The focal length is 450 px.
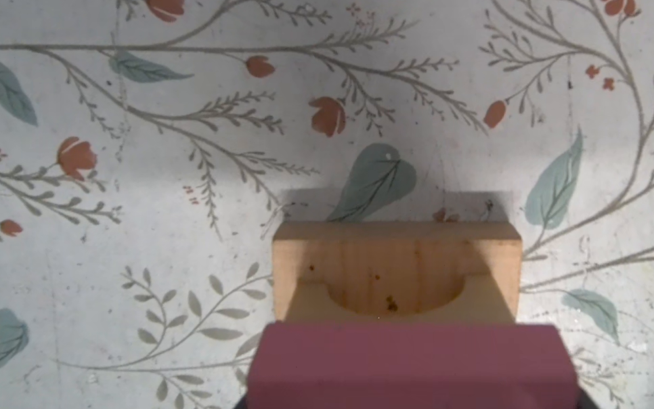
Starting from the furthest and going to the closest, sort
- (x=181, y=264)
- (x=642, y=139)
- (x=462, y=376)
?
(x=181, y=264), (x=642, y=139), (x=462, y=376)

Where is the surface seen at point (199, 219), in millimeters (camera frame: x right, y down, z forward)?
(-39, 4, 157)

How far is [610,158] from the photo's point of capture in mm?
135

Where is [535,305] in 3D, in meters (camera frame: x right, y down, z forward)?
(0.072, 0.033, 0.152)

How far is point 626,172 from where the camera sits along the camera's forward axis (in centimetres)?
13.5

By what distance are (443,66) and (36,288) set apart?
5.75 inches

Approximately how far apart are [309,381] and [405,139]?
0.078 m

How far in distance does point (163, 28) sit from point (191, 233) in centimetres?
6.0

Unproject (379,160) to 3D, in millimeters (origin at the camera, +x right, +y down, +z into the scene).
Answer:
(17, -14, 145)

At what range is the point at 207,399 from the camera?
0.175 metres

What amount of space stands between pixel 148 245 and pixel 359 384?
100 mm

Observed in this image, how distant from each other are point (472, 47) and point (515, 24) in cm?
1.5

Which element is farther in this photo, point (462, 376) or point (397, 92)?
point (397, 92)

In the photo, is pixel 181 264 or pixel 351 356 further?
pixel 181 264

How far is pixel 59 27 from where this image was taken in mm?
145

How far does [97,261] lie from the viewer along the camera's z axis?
0.165m

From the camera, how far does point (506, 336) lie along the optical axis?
88 mm

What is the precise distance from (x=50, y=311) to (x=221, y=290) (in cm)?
5.5

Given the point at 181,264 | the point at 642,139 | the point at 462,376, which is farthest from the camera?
the point at 181,264

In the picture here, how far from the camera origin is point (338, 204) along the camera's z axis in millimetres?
150

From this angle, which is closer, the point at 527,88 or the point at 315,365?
the point at 315,365

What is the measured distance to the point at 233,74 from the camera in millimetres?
143

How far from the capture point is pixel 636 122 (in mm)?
130
